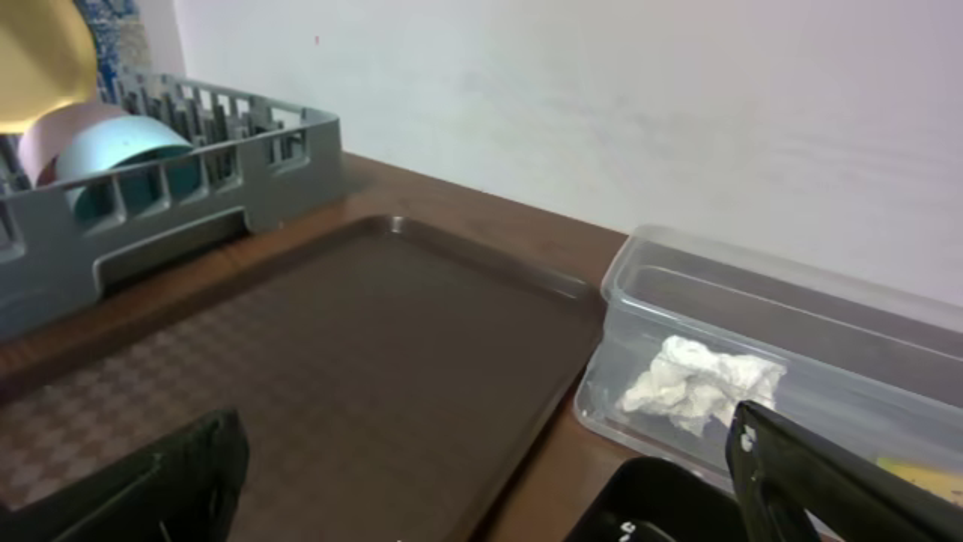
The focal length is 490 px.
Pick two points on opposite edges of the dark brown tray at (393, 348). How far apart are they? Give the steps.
Real span ~ 35.3 cm
Edges: (61, 375), (572, 381)
Span in the image = sqrt((572 - 61)**2 + (381 - 375)**2) = 511 px
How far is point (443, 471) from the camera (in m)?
0.287
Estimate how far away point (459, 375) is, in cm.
35.8
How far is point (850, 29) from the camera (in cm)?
43.1
